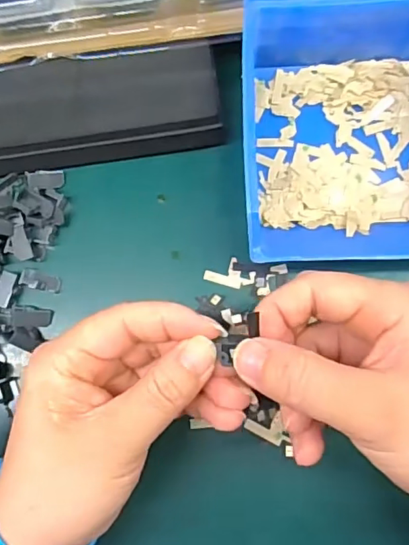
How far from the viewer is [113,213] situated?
31.2cm

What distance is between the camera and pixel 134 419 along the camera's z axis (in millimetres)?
193

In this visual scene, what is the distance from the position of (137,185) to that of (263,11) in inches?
4.65

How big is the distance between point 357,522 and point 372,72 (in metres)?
0.253

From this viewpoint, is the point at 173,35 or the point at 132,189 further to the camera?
the point at 132,189

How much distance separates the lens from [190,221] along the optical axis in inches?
12.08

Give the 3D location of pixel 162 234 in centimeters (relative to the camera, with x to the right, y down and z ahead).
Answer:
(-2.6, -2.3, 30.8)

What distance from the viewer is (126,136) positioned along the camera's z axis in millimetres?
290

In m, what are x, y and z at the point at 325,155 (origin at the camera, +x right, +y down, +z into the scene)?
(0.071, -0.069, 0.303)

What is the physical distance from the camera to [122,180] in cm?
31.2

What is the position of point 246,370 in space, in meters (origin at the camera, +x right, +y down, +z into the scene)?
(0.015, 0.036, 0.191)

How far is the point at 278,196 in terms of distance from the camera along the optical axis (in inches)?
11.81

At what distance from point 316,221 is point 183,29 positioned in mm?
130

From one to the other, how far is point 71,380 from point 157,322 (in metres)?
0.041

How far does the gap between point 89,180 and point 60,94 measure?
5.3 centimetres

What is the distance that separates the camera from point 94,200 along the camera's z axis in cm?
31.3

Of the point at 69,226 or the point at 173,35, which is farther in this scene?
the point at 69,226

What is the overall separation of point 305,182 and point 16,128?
16.9cm

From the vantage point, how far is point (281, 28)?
0.923 ft

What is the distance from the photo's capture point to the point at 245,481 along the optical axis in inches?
11.47
